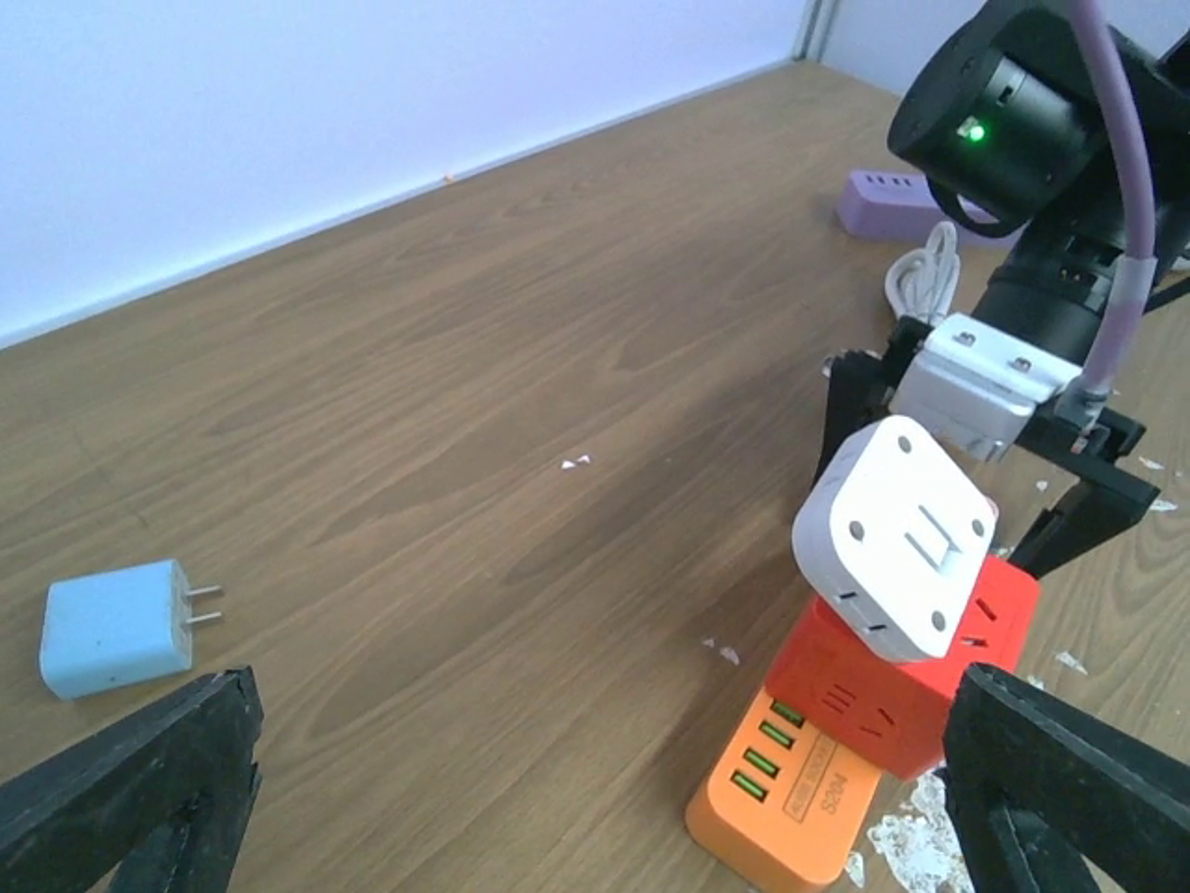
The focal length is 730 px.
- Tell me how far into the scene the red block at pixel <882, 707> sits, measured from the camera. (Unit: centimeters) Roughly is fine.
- Looks like 23 centimeters.
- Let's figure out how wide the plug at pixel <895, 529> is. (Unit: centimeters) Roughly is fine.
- About 6 centimeters.
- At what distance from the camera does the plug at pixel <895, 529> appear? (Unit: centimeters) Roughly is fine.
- Depth: 21 centimeters.
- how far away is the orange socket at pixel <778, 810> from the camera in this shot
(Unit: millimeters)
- About 238 millimeters from the camera.
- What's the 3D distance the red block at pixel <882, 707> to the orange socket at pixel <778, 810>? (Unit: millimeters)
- About 49 millimeters apart.
